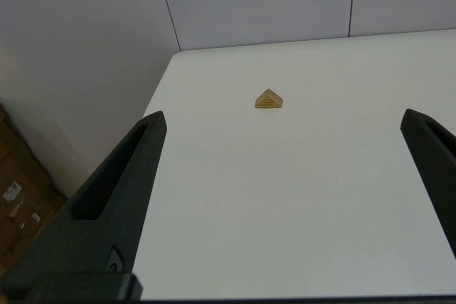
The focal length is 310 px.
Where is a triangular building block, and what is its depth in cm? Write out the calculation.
Location: (269, 99)
Edge pixels: (257, 98), (281, 98)
Span in pixels = 281 - 257 = 24 px
Real span ≈ 4.1 cm
Depth = focal length × real span / span in pixels = 310 × 4.1 / 24 = 53.0 cm
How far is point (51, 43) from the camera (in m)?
0.75
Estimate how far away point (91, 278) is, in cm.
5.8
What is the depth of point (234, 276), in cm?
32.3
